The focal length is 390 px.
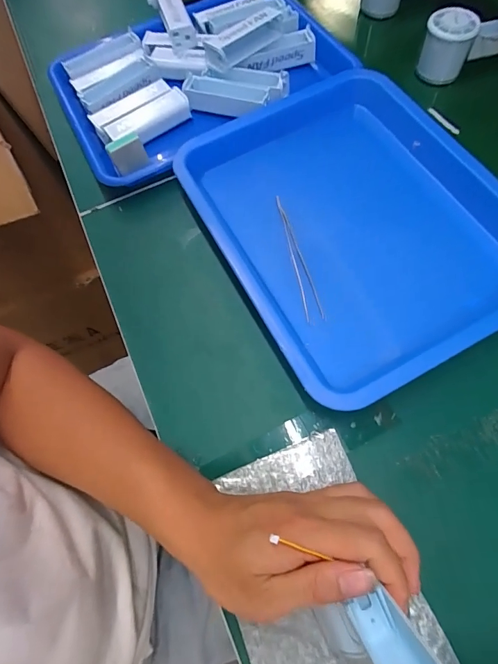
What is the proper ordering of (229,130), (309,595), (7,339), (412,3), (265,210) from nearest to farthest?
1. (309,595)
2. (7,339)
3. (229,130)
4. (265,210)
5. (412,3)

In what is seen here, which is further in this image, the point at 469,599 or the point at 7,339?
the point at 7,339

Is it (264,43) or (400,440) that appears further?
(264,43)

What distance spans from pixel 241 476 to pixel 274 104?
1.287ft

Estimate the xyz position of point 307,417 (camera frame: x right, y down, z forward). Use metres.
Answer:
(0.051, 0.074, 0.338)

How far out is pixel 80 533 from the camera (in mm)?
312

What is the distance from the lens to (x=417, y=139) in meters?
0.408

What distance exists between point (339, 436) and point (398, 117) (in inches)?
13.55

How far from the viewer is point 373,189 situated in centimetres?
46.9

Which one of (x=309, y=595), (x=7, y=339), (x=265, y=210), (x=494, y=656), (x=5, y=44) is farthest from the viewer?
(x=5, y=44)

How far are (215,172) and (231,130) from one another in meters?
0.048

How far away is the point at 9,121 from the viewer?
19.07 inches

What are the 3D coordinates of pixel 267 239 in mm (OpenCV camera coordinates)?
(24, -119, 497)

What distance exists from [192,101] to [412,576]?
1.675 feet

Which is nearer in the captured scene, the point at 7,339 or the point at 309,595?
the point at 309,595

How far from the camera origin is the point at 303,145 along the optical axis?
45.3cm

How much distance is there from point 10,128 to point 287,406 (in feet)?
1.586

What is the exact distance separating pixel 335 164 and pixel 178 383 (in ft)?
1.029

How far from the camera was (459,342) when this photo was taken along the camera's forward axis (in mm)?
311

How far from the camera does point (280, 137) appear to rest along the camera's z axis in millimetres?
445

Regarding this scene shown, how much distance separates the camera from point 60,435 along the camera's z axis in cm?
30.0

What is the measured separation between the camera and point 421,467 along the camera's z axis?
308 millimetres

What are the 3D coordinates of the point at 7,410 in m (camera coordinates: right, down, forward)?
(-0.182, 0.059, 0.301)
